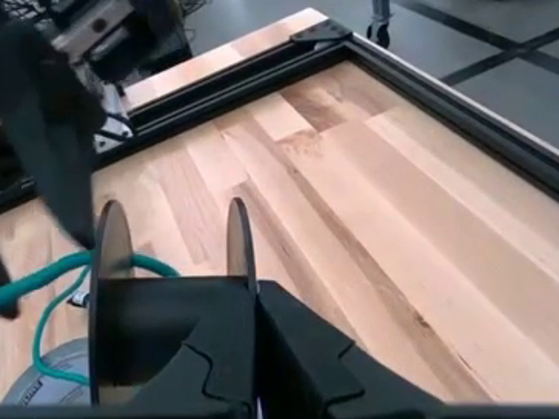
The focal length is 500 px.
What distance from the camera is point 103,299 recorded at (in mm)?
103

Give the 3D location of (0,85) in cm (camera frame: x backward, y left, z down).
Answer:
(-16.0, 9.6, -4.3)

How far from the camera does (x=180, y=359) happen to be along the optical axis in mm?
67

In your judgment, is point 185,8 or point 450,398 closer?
point 450,398

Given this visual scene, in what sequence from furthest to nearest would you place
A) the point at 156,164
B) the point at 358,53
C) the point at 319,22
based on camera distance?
1. the point at 319,22
2. the point at 358,53
3. the point at 156,164

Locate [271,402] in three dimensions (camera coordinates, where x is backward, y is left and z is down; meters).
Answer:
(-0.083, 0.002, 0.032)

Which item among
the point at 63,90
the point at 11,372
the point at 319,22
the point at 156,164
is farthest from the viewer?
the point at 319,22

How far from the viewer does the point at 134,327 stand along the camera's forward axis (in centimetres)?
10.2

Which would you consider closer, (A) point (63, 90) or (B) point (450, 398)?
(A) point (63, 90)

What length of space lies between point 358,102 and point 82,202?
1.500 feet

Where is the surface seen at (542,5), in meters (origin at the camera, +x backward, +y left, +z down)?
(-2.211, -1.057, -0.831)

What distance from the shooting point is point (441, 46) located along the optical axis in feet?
7.05

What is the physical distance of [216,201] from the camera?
1.637ft

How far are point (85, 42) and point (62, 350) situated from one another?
0.669 ft

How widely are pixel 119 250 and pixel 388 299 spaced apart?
11.33 inches

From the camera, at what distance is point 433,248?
0.40 metres

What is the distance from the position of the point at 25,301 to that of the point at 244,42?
49.7 cm

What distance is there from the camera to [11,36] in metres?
0.16

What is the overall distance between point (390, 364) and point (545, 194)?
19.2 centimetres

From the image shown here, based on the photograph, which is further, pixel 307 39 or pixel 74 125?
pixel 307 39

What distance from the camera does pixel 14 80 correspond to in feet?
0.53

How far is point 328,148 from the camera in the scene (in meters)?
0.52
